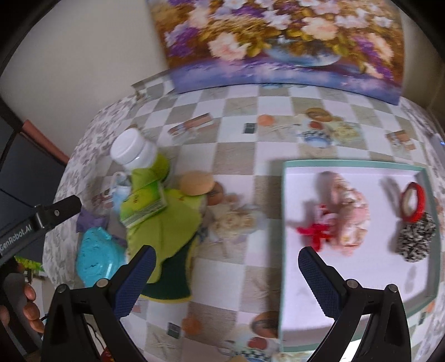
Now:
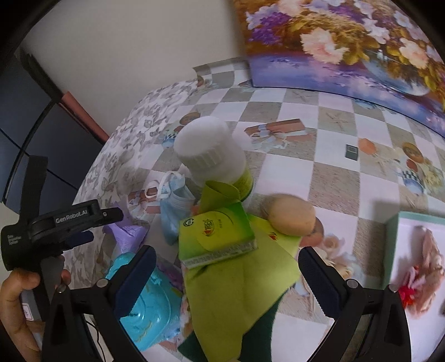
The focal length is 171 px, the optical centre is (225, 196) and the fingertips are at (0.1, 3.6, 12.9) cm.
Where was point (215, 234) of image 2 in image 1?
[139, 200]
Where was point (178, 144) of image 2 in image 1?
[112, 150]
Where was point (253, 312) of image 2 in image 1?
[168, 249]
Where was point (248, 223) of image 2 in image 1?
[158, 190]
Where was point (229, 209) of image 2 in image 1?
[149, 185]
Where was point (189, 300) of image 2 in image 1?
[129, 249]
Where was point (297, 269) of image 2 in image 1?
[199, 218]
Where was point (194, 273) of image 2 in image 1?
[133, 231]
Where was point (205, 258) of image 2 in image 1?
[135, 217]
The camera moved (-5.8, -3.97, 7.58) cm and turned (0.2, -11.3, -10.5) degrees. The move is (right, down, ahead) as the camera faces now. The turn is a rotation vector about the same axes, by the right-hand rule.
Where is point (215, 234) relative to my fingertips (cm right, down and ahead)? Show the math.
Same point in image 1: (139, 200)
Lens distortion: small
With the camera's turn undone = (139, 200) rotated by (-0.2, 11.3, 10.5) degrees = (178, 189)
Parallax in y = 189 - 234 = -45 px
Pixels from centre = 189 - 196 = -7 px
Depth = (focal length · move down - pixels from centre · move ahead) / parallax = (171 · (-3.97) - (-7) · 7.58) / (-45) = (-678.87 - (-53.06)) / (-45) = -625.81 / (-45) = 13.9 cm
Right of the camera = (x - centre x) · depth / focal length = (215 - 225) · 13.9 / 171 = -0.8 cm
Down from the camera = (y - centre y) · depth / focal length = (234 - 196) · 13.9 / 171 = 3.1 cm
Offset = (right, down, depth) - fingertips = (-0.8, 3.1, 13.9) - (0.1, 3.6, 12.9) = (-0.9, -0.5, 1.0) cm
Between the fingers? maybe
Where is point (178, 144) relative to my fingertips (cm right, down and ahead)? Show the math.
Same point in image 1: (112, 150)
Lens distortion: too large to triangulate
Depth ≈ 13.6 cm
Right of the camera ≈ -3.9 cm
Down from the camera ≈ -4.4 cm
Offset = (right, down, depth) - fingertips = (-3.9, -4.4, 13.6) - (0.1, 3.6, 12.9) = (-4.0, -8.0, 0.7) cm
Between the fingers? no
